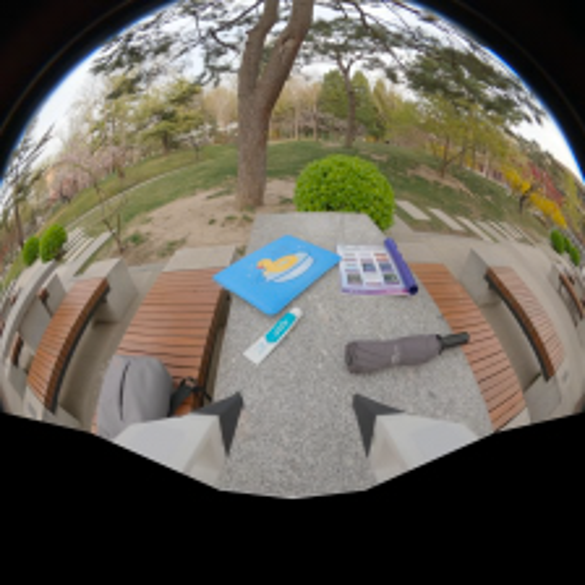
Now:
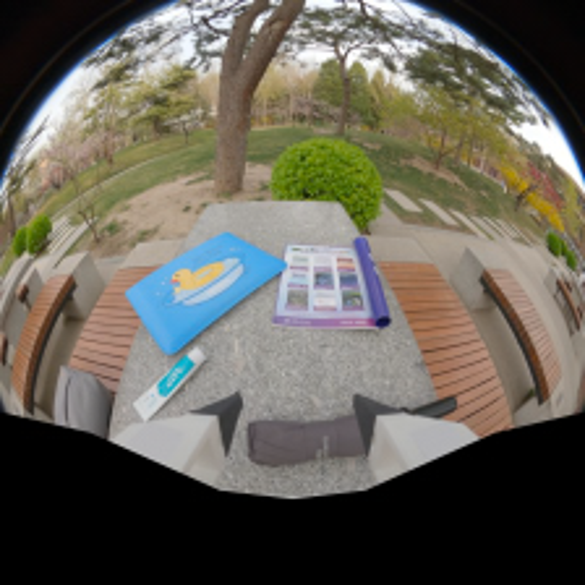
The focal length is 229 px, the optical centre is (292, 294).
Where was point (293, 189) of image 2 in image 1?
[317, 202]
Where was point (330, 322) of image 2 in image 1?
[379, 292]
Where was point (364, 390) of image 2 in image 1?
[408, 330]
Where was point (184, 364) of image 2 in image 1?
[287, 318]
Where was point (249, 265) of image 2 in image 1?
[316, 257]
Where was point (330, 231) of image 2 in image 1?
[364, 235]
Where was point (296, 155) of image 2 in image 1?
[318, 171]
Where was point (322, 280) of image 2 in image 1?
[367, 267]
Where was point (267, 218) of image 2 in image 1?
[313, 225]
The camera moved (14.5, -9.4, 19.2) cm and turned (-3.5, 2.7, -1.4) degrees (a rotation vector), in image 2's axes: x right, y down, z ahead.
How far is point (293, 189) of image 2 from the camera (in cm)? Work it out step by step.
Same point in image 1: (317, 202)
Lens distortion: too large to triangulate
Depth by eye ≈ 168.7 cm
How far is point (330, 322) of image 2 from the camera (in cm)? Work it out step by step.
Same point in image 1: (379, 292)
Lens distortion: small
Without the rotation = (379, 292) rotated by (3.5, -2.7, 1.4) degrees = (367, 280)
Parallax in y = 280 - 322 = -42 px
Pixels from centre = 280 - 294 = -14 px
Depth = (focal length · move down - pixels from centre · move ahead) / parallax = (229 · (-9.4) - (-14) · 19.2) / (-42) = (-2152.6 - (-268.8)) / (-42) = -1883.8 / (-42) = 44.9 cm
